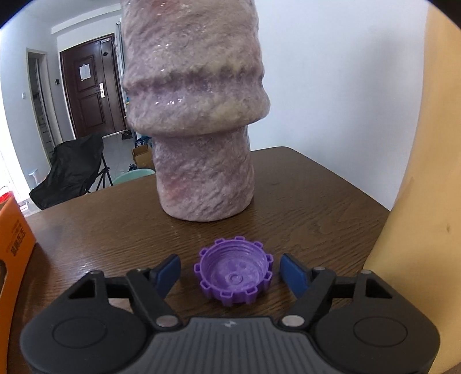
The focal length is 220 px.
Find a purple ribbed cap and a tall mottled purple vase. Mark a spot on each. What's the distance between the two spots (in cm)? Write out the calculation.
Purple ribbed cap: pixel (234, 273), depth ≈ 14.6 cm
Tall mottled purple vase: pixel (199, 115), depth ≈ 13.8 cm
Difference across the image ≈ 11.3 cm
Depth difference = 14.6 - 13.8 = 0.8 cm
Straight-line distance = √(difference across the image² + depth difference²) = √(11.3² + 0.8²) = 11.3 cm
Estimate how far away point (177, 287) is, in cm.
15.4
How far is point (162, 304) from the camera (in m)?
0.07
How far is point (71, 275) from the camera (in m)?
0.16
